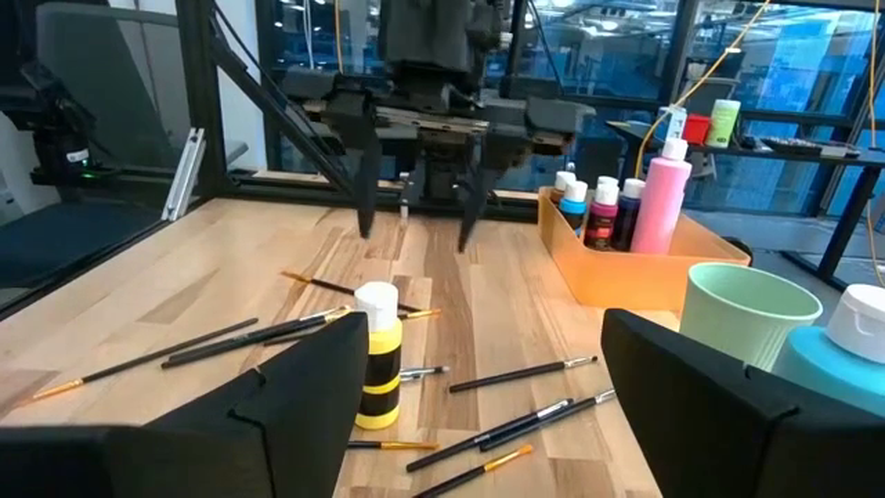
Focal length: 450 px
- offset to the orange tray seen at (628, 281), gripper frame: right by 17.7 cm / down by 14.4 cm / forward by 33.5 cm
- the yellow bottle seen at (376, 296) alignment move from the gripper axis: left by 5.6 cm / down by 6.8 cm
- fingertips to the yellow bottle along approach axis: 15.1 cm
